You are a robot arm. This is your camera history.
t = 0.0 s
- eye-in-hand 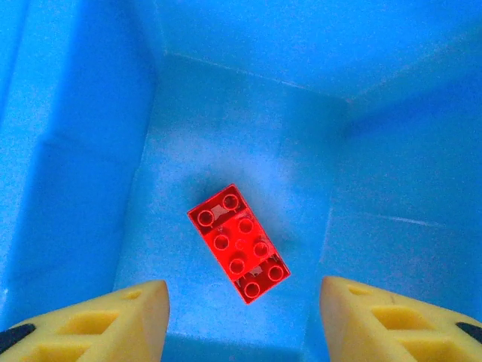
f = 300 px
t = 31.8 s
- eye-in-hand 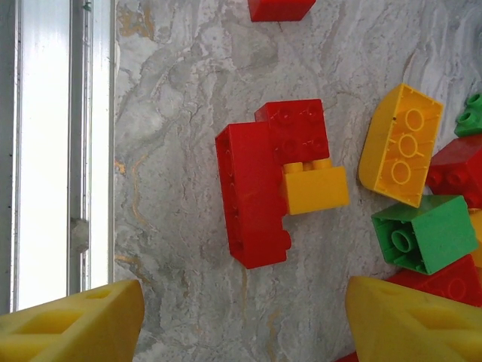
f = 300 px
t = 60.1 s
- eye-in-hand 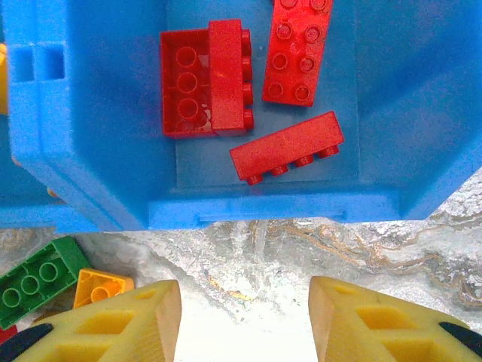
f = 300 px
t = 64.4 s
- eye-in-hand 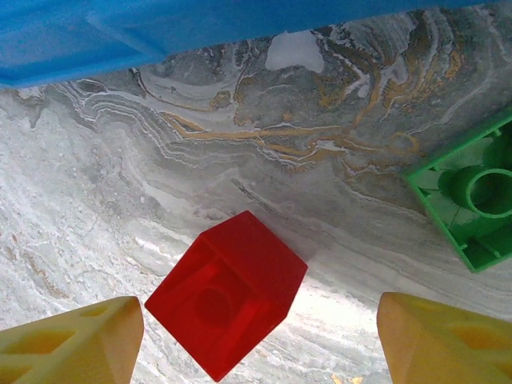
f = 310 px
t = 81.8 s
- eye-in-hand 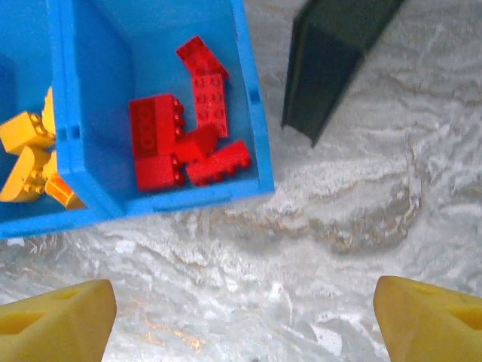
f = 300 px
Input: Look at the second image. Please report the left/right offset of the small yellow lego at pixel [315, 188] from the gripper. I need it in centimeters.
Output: 3 centimetres right, more or less.
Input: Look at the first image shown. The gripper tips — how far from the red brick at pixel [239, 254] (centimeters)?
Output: The red brick at pixel [239, 254] is 7 centimetres away.
